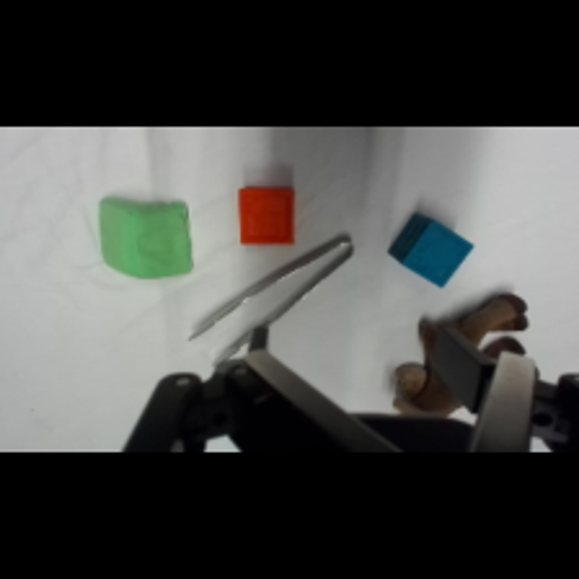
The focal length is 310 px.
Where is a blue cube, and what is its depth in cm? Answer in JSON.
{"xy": [427, 249], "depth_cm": 33.6}
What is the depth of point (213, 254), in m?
0.379
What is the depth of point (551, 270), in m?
0.394
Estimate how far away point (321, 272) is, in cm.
38.7
